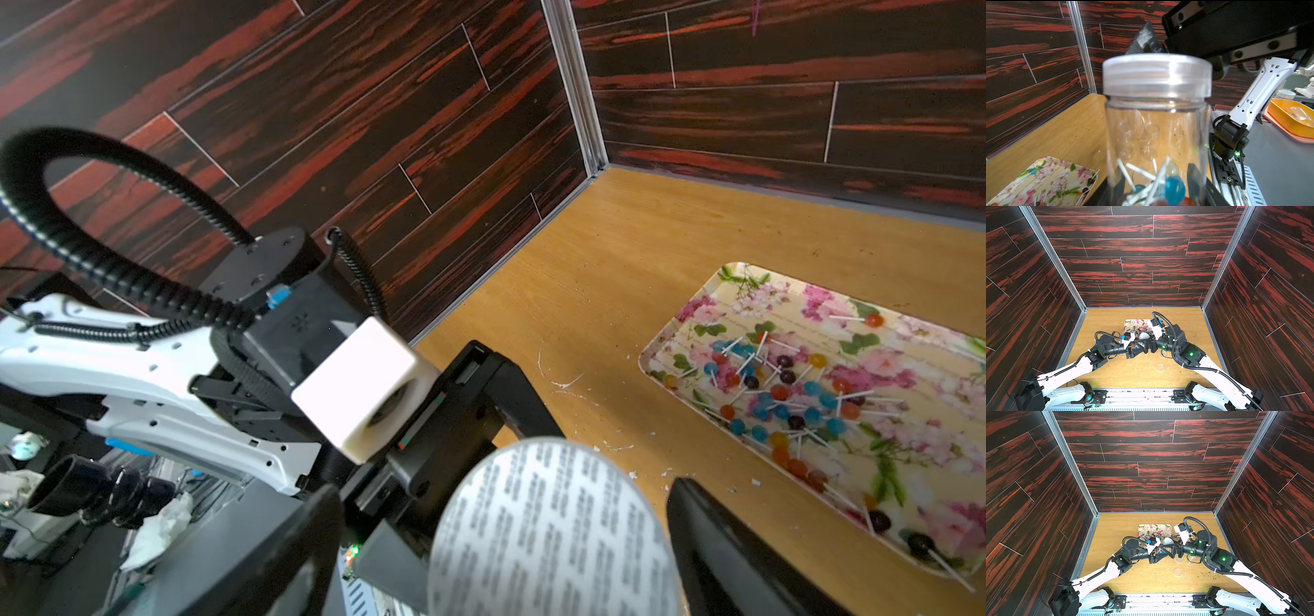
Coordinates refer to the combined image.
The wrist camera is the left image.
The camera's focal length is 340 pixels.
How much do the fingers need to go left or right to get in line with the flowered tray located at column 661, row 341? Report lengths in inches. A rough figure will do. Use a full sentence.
Measured sideways from the fingers, the position of the flowered tray located at column 661, row 341 is 9 inches to the right.
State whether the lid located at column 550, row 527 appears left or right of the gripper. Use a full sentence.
Compared with the jaws, the lid located at column 550, row 527 is off to the right.
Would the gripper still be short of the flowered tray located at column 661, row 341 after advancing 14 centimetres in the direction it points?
yes
